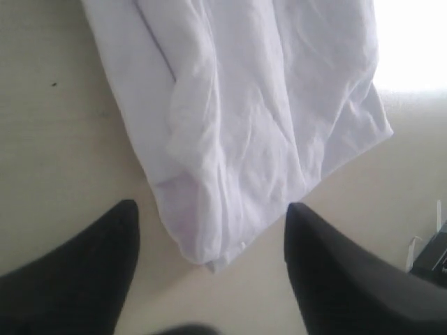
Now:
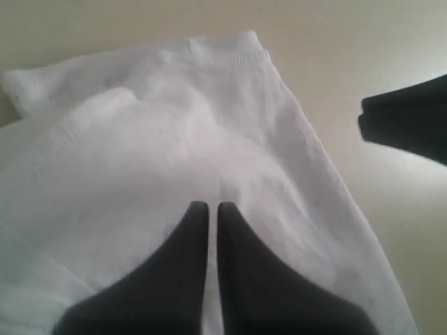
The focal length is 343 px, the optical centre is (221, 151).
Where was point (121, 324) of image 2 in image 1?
on the gripper
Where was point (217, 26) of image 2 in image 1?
out of view
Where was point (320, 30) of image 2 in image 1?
out of view
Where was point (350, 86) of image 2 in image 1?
out of view
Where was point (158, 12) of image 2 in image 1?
out of view
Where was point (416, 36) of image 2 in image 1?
out of view
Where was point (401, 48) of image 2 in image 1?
out of view
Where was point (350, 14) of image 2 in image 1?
out of view
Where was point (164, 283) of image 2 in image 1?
on the gripper
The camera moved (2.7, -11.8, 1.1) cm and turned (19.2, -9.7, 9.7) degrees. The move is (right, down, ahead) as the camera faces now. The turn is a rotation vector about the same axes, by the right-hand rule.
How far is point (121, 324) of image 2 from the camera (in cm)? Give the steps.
Match in image 1: it moves with the camera, so can't triangulate
Estimated depth ≈ 4.9 cm
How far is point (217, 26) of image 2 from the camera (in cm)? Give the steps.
Match in image 1: out of view, so can't triangulate
Estimated depth ≈ 30.0 cm
